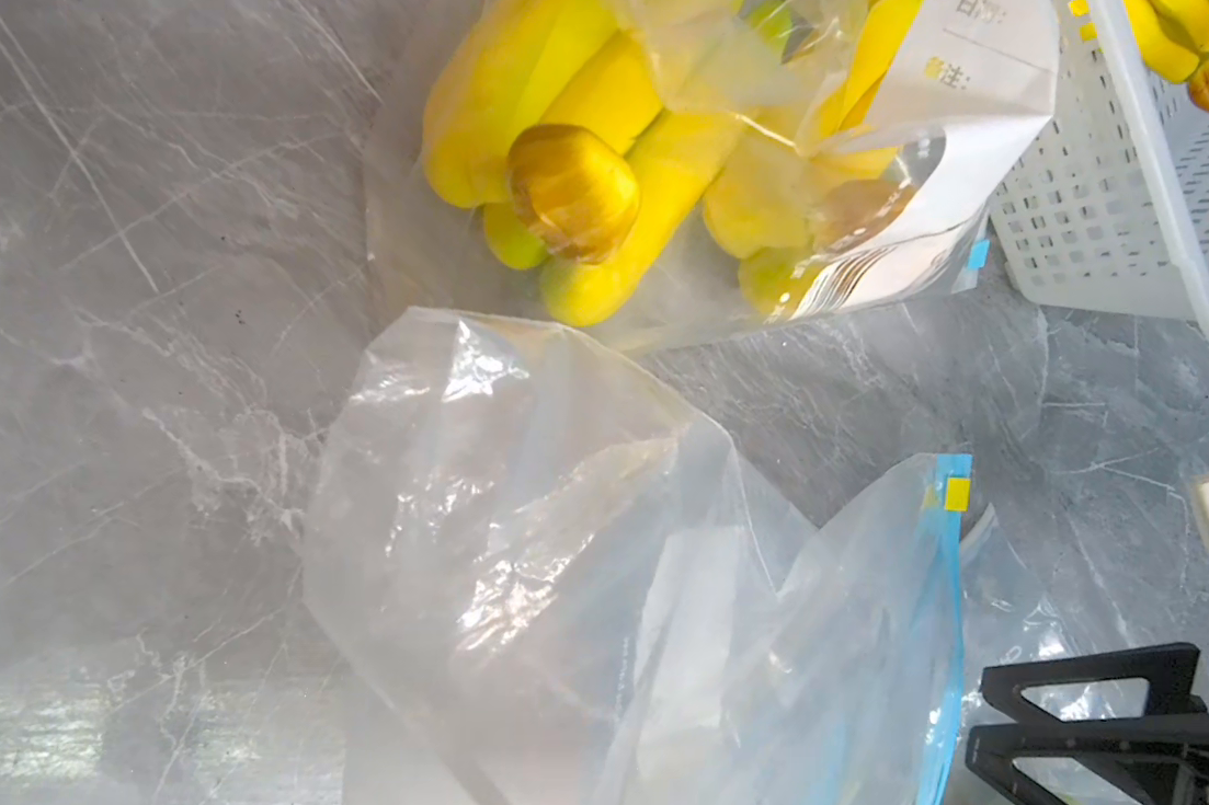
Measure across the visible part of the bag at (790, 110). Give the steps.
Real size ≈ 21.5 cm
Edge pixels: (379, 110), (1051, 110)
Apparent size = 1051 - 379 = 672 px
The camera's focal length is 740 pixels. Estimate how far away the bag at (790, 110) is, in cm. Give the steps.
Distance = focal length · real size / apparent size = 740 · 21.5 / 672 = 23.7 cm
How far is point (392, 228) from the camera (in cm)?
26.8
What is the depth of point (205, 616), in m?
0.25
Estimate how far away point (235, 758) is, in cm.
25.1
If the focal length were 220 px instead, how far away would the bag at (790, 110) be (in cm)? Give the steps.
Distance = focal length · real size / apparent size = 220 · 21.5 / 672 = 7.0 cm
